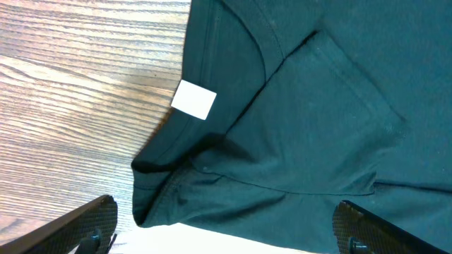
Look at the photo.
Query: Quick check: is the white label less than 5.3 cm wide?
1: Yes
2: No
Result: 1
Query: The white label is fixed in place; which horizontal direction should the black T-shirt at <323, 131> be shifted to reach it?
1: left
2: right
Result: 1
